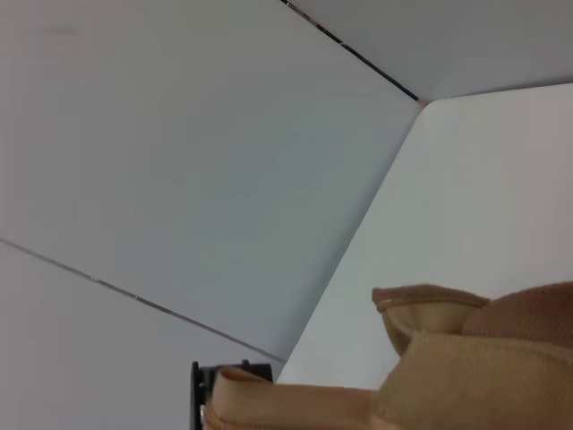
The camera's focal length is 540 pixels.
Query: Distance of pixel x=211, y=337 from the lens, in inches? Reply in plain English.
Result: About 27.5 inches from the camera.
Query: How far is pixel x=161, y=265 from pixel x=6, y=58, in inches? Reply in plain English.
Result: About 11.0 inches apart.
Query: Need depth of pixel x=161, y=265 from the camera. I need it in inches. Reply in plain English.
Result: Close to 26.2 inches.
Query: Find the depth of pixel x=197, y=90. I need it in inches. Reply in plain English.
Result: I'd say 25.4 inches.
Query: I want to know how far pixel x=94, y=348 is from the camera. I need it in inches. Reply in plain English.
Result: 25.7 inches, roughly.
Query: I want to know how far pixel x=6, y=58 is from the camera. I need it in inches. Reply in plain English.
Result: Close to 22.6 inches.
